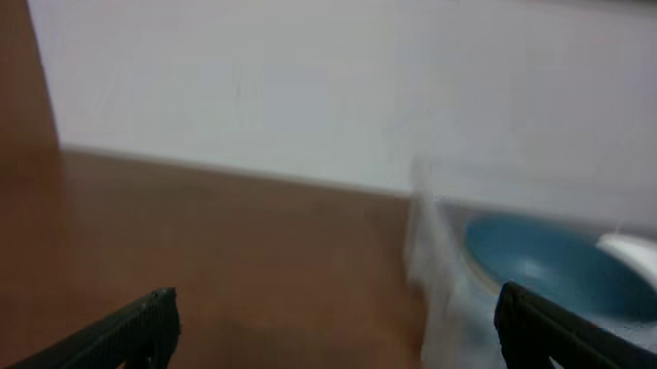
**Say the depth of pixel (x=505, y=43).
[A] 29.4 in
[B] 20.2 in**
B

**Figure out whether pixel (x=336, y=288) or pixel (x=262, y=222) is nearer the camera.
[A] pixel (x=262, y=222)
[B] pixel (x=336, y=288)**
B

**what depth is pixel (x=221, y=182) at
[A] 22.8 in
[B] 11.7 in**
A

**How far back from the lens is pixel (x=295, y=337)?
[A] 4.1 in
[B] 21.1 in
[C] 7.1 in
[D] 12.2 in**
D

